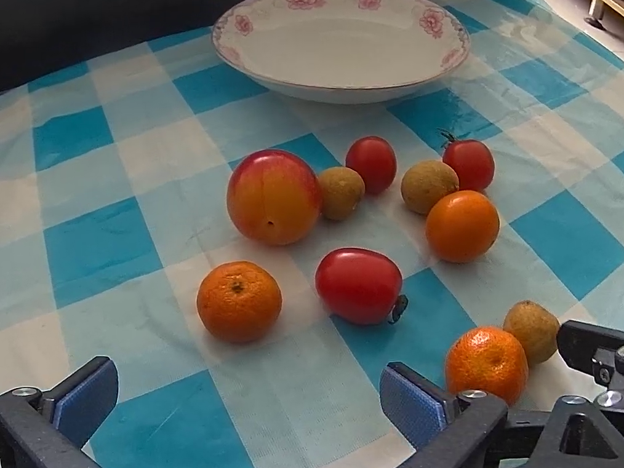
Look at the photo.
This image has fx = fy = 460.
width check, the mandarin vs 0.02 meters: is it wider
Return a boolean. True
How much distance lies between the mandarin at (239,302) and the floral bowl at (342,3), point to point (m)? 0.302 meters.
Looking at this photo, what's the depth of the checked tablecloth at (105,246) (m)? 0.229 meters.
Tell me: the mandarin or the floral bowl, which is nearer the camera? The mandarin.
